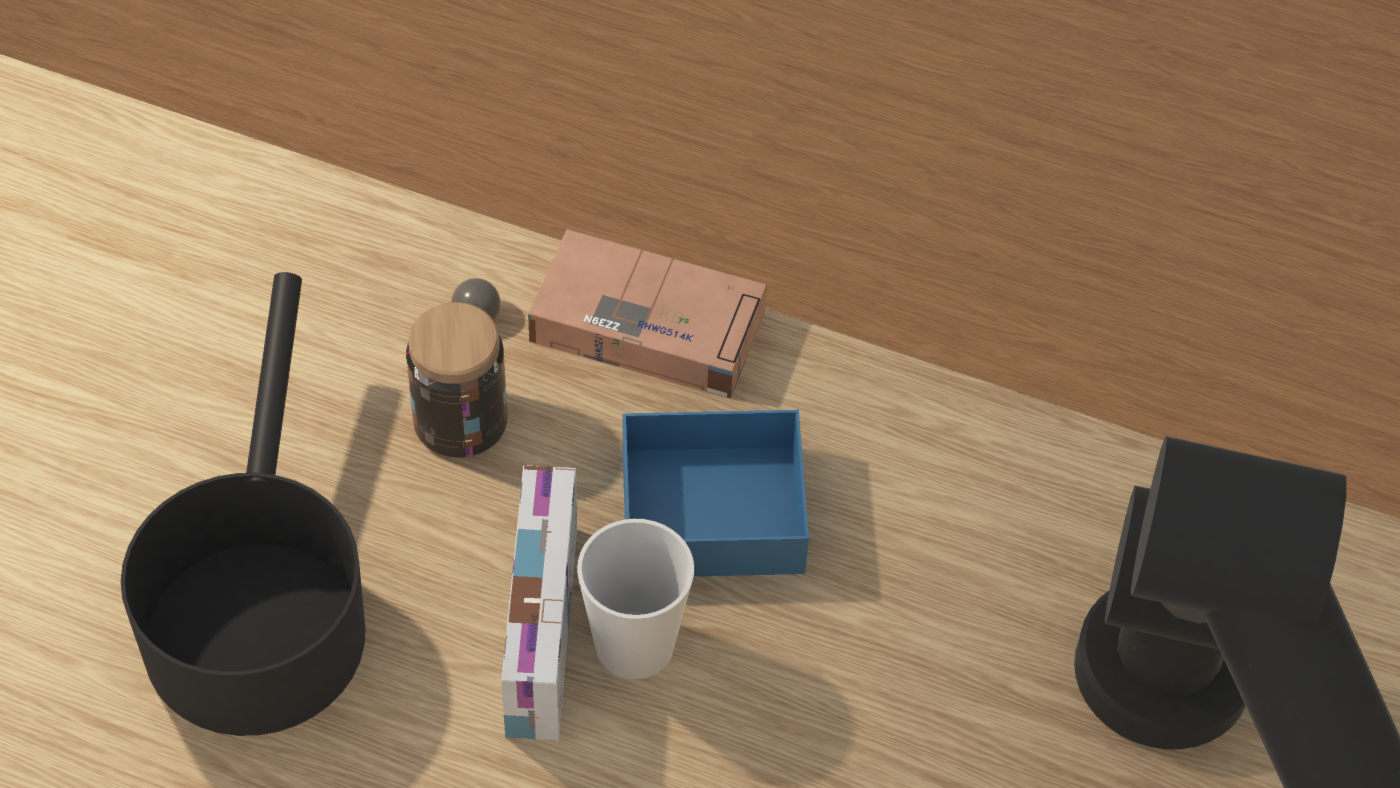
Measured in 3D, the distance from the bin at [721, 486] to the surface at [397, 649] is 28 centimetres.
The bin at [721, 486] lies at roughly 210 centimetres from the camera.
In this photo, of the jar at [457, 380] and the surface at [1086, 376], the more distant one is the surface at [1086, 376].
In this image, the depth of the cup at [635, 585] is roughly 201 centimetres.
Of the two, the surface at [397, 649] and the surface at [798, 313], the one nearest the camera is the surface at [397, 649].
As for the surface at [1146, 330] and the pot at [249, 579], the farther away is the surface at [1146, 330].
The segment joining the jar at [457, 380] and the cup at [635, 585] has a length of 20 centimetres.
